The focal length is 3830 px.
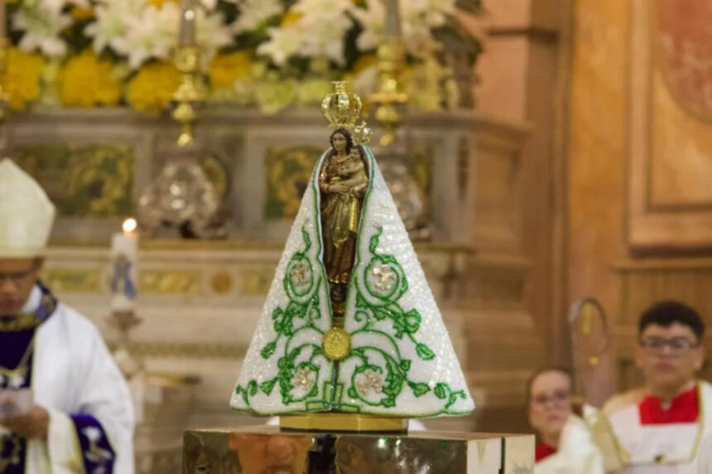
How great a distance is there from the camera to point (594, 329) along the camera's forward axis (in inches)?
504

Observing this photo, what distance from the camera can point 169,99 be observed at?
1349 centimetres

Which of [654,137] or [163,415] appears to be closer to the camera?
[163,415]

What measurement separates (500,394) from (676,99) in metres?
2.44

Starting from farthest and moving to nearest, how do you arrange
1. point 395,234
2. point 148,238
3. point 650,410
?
point 148,238 > point 650,410 > point 395,234

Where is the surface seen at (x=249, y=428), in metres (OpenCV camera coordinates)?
(-0.20, 0.36, 7.24)

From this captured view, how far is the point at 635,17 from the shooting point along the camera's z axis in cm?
1561

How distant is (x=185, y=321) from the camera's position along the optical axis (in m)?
13.2

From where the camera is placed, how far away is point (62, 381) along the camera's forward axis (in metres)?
11.5

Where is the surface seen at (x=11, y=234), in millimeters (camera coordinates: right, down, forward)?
(-1017, -9, 11291)

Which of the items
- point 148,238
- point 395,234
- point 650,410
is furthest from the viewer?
point 148,238

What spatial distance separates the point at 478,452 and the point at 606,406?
5.10 metres

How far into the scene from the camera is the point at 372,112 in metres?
13.2

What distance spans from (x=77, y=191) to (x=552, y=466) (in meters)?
3.50

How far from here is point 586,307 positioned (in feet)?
41.7

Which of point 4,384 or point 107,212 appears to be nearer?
point 4,384

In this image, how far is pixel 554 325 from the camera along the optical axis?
15.8m

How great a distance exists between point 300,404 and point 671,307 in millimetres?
4235

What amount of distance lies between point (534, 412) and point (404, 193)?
156 cm

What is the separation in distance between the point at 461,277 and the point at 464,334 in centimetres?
36

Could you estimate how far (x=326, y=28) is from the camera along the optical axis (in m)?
13.3

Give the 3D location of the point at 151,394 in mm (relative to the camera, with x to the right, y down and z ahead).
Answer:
(-673, 518, 12574)
